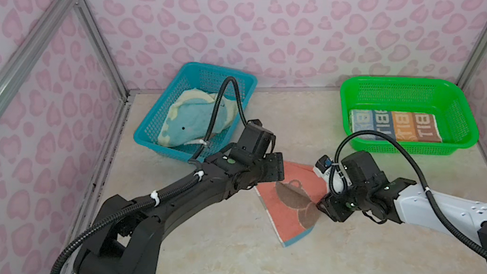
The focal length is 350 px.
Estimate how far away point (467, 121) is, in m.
1.03
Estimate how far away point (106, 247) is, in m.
0.46
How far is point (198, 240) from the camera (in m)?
0.90
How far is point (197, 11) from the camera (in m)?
1.04
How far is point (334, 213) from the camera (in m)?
0.81
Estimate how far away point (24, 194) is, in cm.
80.1
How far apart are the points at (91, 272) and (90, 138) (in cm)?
71.0
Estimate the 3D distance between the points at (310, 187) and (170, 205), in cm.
49.5
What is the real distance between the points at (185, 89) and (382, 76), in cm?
67.0
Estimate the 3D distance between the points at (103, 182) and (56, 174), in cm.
13.6
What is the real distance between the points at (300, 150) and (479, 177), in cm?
52.2
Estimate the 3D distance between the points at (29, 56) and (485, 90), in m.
1.27
